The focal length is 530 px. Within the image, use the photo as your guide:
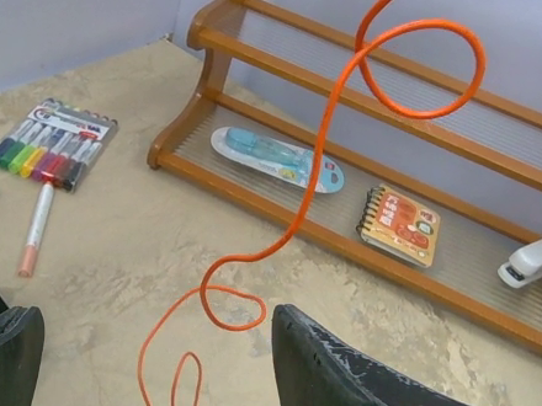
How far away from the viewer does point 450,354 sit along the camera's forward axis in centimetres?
54.4

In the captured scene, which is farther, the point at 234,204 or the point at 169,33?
the point at 169,33

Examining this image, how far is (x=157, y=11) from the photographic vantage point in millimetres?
821

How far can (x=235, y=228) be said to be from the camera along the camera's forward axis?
1.903ft

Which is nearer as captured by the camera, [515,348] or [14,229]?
[14,229]

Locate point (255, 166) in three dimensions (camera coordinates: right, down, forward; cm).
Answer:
(-2.0, -4.2, 63.4)

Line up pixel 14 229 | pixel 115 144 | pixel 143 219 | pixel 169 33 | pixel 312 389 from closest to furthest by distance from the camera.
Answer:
pixel 312 389 → pixel 14 229 → pixel 143 219 → pixel 115 144 → pixel 169 33

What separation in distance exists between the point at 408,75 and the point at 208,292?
13.03 inches

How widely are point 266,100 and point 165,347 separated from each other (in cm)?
46.0

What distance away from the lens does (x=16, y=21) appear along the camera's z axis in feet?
1.996

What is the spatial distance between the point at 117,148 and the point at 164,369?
295 mm

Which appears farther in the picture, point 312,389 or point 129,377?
point 129,377

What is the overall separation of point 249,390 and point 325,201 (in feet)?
0.891

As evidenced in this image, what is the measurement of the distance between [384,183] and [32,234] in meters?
0.438

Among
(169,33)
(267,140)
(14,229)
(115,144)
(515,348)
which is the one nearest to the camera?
(14,229)

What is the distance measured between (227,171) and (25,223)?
0.239 metres

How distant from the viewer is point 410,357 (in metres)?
0.526

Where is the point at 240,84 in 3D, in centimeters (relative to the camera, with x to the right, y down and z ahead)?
(-4.8, -17.7, 80.6)

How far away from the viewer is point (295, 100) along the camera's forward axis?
78.1cm

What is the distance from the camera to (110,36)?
2.493ft

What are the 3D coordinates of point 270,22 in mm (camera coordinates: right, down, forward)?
(-3, -211, 638)

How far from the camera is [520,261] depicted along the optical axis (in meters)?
0.608

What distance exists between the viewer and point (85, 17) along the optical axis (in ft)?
2.301
